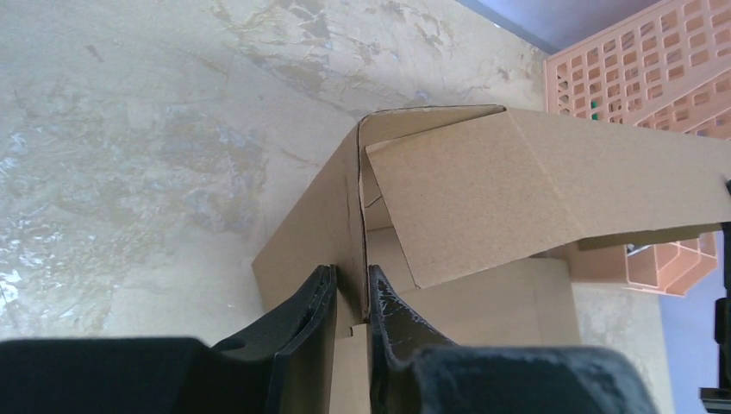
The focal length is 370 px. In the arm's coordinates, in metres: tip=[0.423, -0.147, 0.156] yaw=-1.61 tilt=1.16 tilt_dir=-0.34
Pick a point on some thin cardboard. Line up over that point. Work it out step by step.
Thin cardboard: at (493, 183)
Spot straight below the gripper: (351, 273)
Error right in the image ≈ 0.030 m
Error up in the image ≈ 0.030 m
Image right, in the arm's axes = (cos(yaw), sin(yaw)) = (cos(-1.61), sin(-1.61)) = (-0.039, -0.999)
Image up, in the arm's axes = (-sin(yaw), cos(yaw)) = (0.999, -0.039)
Move = error right × image right + error up × image up = 0.030 × (-0.039, -0.999) + 0.030 × (0.999, -0.039) = (0.029, -0.031) m
Goal = tip + move = (0.423, -0.147) + (0.029, -0.031) = (0.452, -0.178) m
Length of the move = √(0.029² + (-0.031)²) = 0.042 m
Already lined up (within 0.02 m)? 0.042 ≥ 0.02, so no
